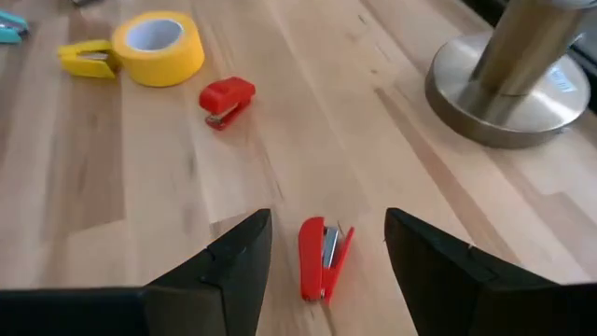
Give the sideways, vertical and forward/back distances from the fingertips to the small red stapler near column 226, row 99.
0.061 metres to the left; 0.029 metres up; 0.100 metres forward
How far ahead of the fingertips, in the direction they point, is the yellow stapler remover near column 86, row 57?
0.141 metres
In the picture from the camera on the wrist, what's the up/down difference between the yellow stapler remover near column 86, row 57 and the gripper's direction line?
0.054 metres up
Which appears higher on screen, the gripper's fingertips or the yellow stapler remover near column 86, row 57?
the yellow stapler remover near column 86, row 57
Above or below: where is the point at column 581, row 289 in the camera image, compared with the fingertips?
below
